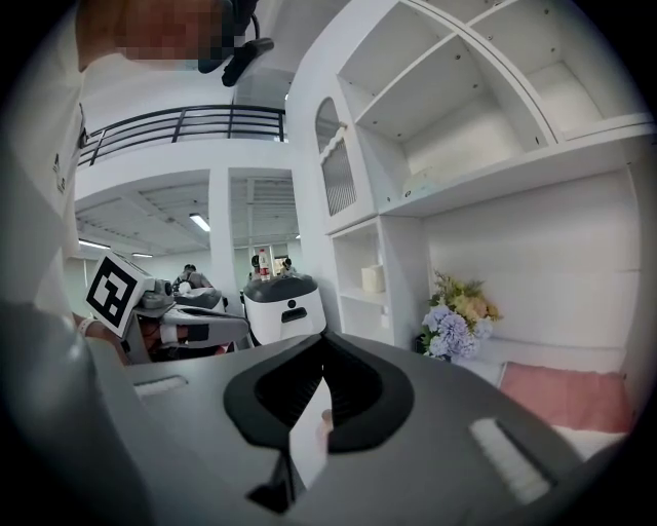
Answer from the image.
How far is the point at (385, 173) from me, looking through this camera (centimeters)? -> 42.7 cm, roughly.
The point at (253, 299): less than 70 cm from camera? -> no
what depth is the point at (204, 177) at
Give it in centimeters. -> It's roughly 141.3 cm from the lens.
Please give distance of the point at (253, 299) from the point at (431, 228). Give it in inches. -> My estimate is 39.3 in.
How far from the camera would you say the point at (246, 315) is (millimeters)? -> Maybe 982 mm.
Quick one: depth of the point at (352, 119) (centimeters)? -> Close to 38.9 cm.
